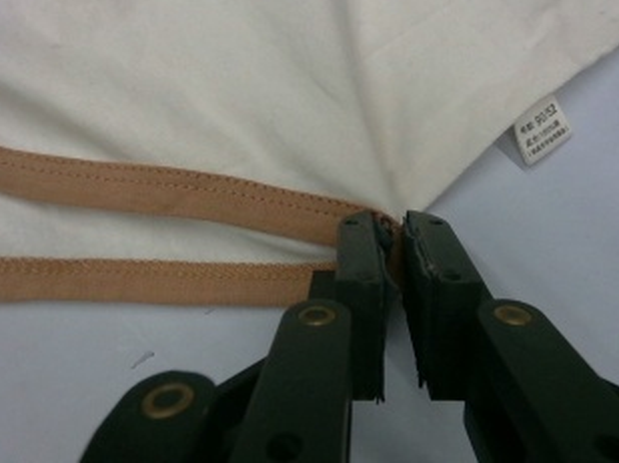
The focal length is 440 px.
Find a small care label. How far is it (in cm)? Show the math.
Position in the image: (539, 129)
Edges: (526, 112), (554, 149)
Size in pixels = √((554 − 526)² + (149 − 112)²) = 46 px
True size ≈ 1.7 cm
Depth = focal length × true size ÷ size in pixels = 440 × 1.7 ÷ 46 = 16.3 cm
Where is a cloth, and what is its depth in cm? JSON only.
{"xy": [233, 85], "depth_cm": 13.3}
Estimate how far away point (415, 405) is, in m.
0.14
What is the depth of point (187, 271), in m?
0.12
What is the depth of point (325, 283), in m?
0.09
